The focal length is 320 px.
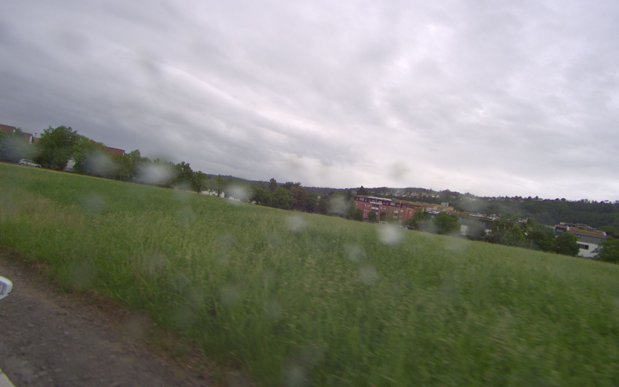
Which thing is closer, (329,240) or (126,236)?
(126,236)

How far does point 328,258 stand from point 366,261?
834mm

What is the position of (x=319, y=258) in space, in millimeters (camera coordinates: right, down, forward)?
(184, 1233, 7295)

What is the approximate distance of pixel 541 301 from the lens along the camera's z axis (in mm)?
5369

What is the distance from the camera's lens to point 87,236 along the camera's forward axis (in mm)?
5496

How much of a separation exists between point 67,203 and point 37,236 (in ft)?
18.0

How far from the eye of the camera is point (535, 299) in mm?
5186

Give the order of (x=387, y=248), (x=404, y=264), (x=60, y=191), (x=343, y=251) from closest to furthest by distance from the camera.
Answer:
(x=404, y=264), (x=343, y=251), (x=387, y=248), (x=60, y=191)

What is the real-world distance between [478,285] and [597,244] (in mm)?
93910

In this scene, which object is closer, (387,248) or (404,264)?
(404,264)

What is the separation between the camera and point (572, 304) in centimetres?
485

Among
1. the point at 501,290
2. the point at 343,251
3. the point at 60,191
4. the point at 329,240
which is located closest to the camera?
the point at 501,290

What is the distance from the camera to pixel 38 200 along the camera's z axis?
961cm

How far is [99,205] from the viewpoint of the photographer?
10.4 meters

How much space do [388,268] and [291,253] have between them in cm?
207

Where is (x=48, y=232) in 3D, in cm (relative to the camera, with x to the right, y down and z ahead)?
(-479, 53, 581)

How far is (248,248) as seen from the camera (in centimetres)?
691

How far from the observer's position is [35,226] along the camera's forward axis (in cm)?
588

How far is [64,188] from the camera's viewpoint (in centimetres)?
1447

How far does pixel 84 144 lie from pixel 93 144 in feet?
6.41

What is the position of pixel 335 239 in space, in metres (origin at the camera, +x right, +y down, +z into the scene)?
(0.79, 1.17, 10.32)

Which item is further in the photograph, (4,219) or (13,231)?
(4,219)

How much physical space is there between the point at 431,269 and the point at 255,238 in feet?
14.3
